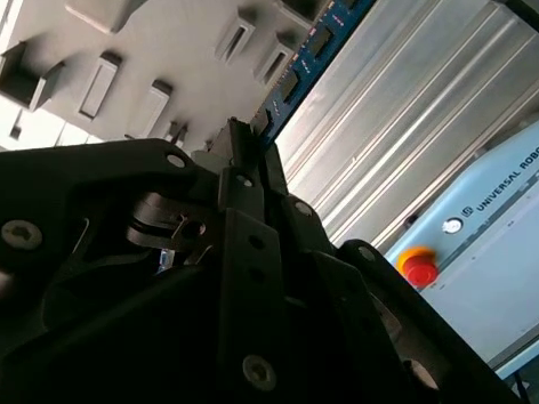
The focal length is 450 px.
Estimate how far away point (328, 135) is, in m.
0.400
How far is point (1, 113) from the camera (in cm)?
40.5
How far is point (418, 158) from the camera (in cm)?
40.6
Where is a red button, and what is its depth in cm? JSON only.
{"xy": [419, 268], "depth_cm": 40.3}
